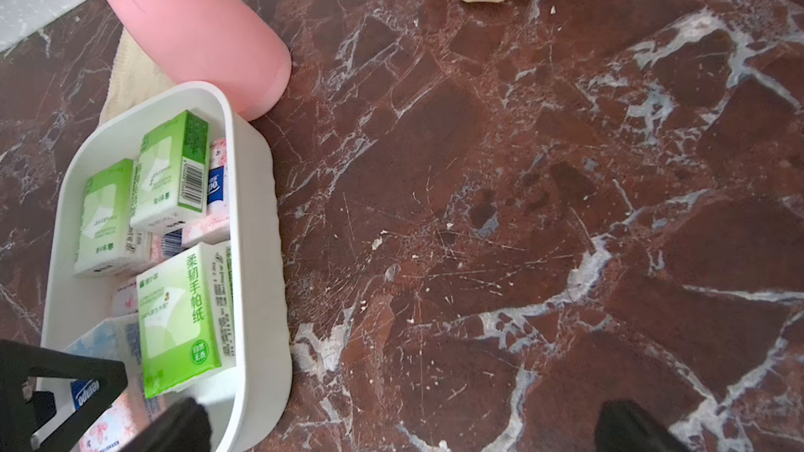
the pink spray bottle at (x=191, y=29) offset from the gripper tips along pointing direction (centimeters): 23.7
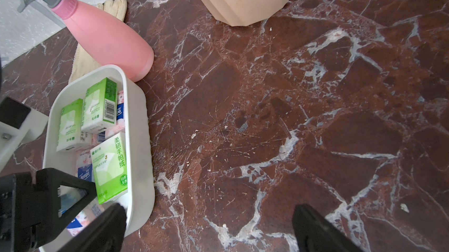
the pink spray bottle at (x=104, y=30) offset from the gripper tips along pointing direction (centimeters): 22.3
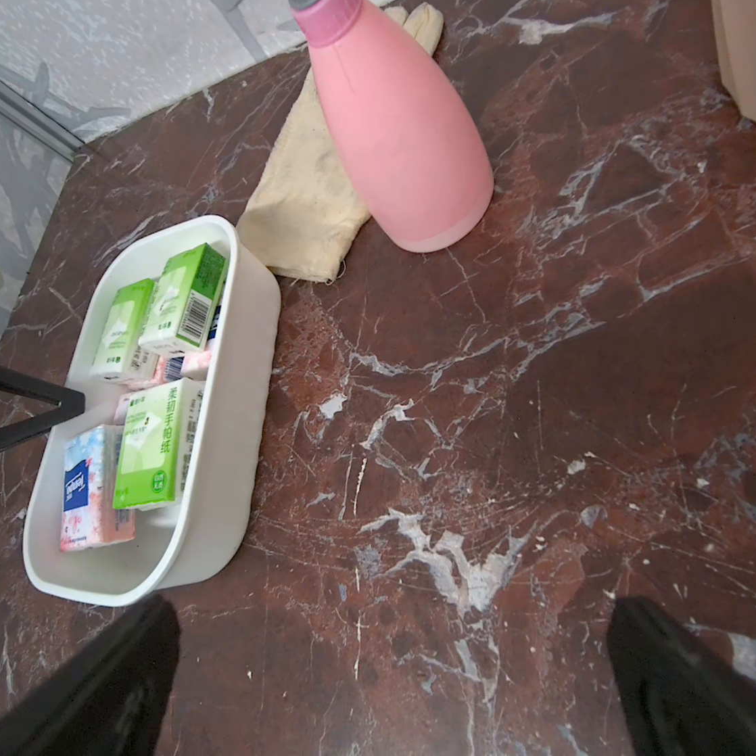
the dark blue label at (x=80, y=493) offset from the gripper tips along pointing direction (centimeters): 17.4
